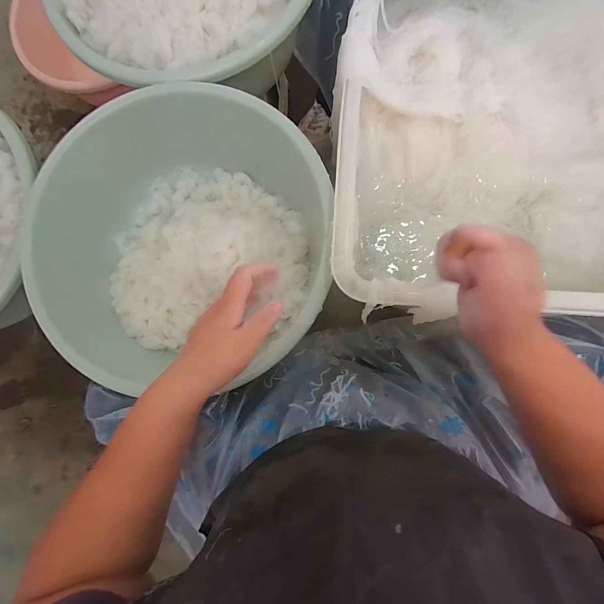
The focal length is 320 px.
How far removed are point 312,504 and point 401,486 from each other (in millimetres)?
63

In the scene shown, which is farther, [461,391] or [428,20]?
[428,20]

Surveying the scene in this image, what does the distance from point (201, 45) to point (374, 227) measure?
39.9 cm

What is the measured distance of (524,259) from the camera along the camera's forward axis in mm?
221

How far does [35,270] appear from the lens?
487mm

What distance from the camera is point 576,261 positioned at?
48.2 centimetres

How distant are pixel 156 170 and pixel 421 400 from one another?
619 millimetres

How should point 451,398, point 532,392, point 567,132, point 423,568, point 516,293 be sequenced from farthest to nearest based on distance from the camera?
point 567,132
point 451,398
point 532,392
point 516,293
point 423,568

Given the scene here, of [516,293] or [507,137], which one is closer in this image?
[516,293]

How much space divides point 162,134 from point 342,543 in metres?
0.676

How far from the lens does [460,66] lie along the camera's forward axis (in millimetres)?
507

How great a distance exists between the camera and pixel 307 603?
0.163 metres

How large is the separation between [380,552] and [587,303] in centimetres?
39.6

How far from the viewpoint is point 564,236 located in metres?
0.484

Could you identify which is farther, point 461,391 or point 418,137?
point 418,137

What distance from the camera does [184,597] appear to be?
18.8 cm

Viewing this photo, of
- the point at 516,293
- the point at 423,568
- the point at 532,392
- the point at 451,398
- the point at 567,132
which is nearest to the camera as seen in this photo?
the point at 423,568

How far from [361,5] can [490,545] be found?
2.012 feet

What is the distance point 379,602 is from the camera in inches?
6.19

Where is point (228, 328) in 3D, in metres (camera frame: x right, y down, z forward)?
(-0.066, 0.024, 0.291)

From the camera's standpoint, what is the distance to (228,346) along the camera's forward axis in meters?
0.281

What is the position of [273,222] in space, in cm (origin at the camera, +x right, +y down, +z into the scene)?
(-5.0, -13.7, 55.7)

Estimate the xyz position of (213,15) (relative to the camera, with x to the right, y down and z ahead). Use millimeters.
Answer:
(-137, -445, 498)
